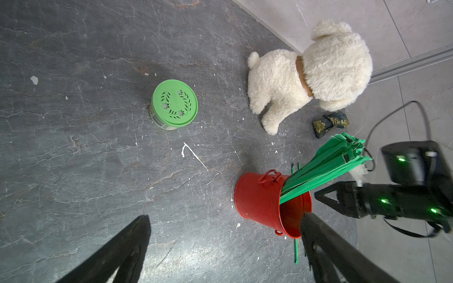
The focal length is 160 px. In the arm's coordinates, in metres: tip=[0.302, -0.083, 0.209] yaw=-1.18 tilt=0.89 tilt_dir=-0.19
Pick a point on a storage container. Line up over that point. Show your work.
Storage container: pixel (257, 198)
Where the gripper would land: (158, 194)
Error right in the picture ≈ 0.150 m
Error up in the picture ≈ -0.008 m
Picture right, in the arm's axes = (cos(yaw), sin(yaw)) = (cos(-1.18), sin(-1.18)) = (0.381, -0.925)
Picture up, in the arm's axes = (-sin(yaw), cos(yaw)) = (0.925, 0.381)
Move = error right × picture right + error up × picture up = 0.150 × (0.381, -0.925) + (-0.008) × (0.925, 0.381) = (0.050, -0.142) m
Goal = tip + move = (0.302, -0.083) + (0.050, -0.142) = (0.352, -0.225) m
Distance to move = √(0.050² + (-0.142)²) = 0.151 m
Lined up before moving (within 0.02 m)? 0.151 ≥ 0.02, so no
